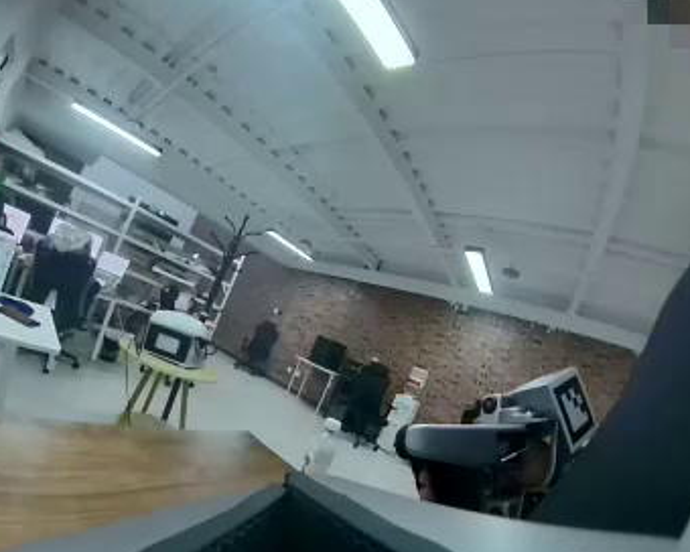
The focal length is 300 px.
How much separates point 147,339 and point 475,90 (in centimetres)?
248.0

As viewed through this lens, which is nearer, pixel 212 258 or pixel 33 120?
pixel 33 120

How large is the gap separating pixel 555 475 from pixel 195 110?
11.350 feet

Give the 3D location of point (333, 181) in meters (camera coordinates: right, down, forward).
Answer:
(-0.116, -1.134, 3.688)

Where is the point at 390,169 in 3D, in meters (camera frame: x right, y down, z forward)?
(0.422, -0.963, 2.798)

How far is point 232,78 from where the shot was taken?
7.897 ft

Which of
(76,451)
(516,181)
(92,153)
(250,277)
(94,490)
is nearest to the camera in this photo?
(94,490)

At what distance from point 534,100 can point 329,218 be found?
3.10 m

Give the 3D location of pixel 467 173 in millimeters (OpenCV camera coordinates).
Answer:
(1102, -925, 2731)

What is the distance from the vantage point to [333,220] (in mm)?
4588

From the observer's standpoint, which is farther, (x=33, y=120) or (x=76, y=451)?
(x=33, y=120)

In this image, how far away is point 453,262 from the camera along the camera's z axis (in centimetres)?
449.9

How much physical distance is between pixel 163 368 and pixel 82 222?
3131mm

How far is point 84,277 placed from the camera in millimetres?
1888

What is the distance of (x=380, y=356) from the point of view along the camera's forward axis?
16.348 ft

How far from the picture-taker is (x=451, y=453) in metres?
0.20

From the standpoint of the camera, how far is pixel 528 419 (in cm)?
23.4

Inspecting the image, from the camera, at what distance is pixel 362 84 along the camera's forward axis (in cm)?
216.7

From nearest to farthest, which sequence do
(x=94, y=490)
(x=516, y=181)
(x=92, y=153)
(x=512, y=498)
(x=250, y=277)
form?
(x=512, y=498), (x=94, y=490), (x=516, y=181), (x=92, y=153), (x=250, y=277)

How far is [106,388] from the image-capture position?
78.50 inches

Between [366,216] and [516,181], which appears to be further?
[366,216]

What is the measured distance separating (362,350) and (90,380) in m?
4.07

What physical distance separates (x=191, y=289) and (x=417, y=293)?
368.4 centimetres
